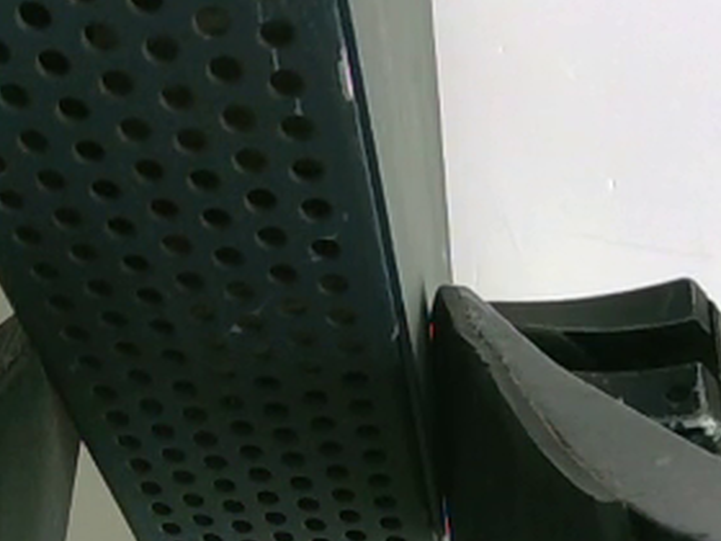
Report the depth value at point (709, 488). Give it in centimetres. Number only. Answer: 8.1
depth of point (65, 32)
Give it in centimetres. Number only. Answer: 8.3
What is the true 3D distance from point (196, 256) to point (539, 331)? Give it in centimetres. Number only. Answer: 27.4
